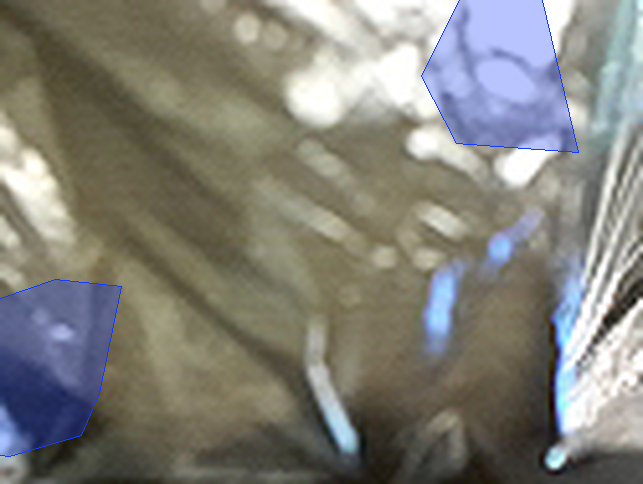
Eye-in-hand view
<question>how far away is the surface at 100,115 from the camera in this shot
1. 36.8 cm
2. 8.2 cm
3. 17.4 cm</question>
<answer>2.</answer>
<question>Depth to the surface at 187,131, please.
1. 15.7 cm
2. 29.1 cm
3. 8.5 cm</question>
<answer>3.</answer>
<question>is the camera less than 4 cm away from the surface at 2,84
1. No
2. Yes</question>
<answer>1.</answer>
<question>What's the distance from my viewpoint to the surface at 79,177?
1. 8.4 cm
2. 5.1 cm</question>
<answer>1.</answer>
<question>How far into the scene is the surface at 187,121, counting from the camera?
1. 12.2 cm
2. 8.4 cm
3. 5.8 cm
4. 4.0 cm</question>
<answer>2.</answer>
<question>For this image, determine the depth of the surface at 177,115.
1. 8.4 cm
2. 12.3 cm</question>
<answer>1.</answer>
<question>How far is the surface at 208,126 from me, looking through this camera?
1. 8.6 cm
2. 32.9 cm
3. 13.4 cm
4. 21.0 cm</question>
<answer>1.</answer>
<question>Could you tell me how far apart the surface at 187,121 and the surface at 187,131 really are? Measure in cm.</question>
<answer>0.2 cm</answer>
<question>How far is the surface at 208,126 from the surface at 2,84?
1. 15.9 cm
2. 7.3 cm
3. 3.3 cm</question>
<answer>3.</answer>
